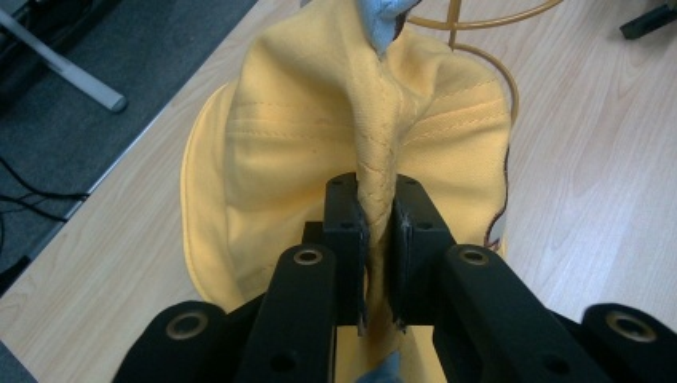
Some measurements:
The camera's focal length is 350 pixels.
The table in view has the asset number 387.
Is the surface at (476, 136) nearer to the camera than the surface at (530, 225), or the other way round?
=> The surface at (476, 136)
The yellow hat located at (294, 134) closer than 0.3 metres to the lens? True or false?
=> True
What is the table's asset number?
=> 387
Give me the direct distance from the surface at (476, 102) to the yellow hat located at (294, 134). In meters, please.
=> 0.072 metres
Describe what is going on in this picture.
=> A black two-jawed gripper is pinching a fold of a yellow stitched cloth item, which looks like a hat, above a light wood-grain table. Small patches of light blue show on the cloth, and a thin yellowish-brown tube or cord loops behind it. To the left, past the table's edge, there is a dark grey floor with black cables and a light grey bar that looks like a furniture leg.
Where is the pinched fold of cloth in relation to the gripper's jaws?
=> Between the two jaws
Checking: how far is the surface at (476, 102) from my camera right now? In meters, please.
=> 0.135 metres
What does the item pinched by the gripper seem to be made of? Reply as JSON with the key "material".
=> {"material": "fabric"}
